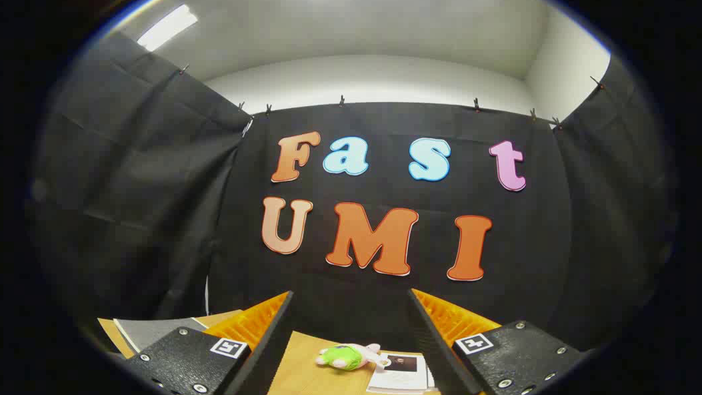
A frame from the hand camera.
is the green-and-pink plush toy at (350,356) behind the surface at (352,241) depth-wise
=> no
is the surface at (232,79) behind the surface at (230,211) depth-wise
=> yes
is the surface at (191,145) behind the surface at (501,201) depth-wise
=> yes
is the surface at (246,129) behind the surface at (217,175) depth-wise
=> yes
